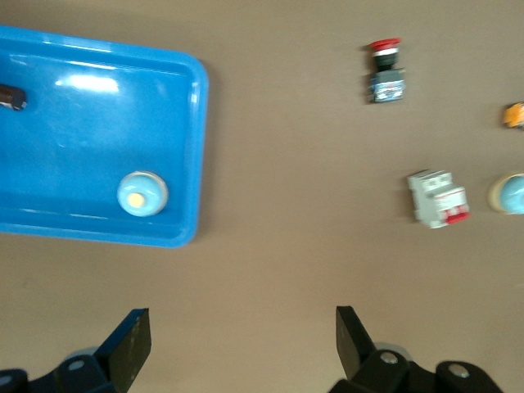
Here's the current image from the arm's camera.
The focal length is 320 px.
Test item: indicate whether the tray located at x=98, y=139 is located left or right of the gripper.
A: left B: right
A
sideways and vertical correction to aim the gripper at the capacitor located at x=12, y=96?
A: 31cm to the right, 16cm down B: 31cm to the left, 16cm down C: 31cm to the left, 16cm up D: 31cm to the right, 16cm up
C
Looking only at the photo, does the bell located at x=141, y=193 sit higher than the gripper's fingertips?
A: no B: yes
B
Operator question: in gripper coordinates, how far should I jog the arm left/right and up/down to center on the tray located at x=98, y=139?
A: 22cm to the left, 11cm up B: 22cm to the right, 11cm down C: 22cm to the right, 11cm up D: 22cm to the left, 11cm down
A
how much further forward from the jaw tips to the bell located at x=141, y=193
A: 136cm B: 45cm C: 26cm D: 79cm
C
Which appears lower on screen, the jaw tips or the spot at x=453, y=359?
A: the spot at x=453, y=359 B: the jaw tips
A
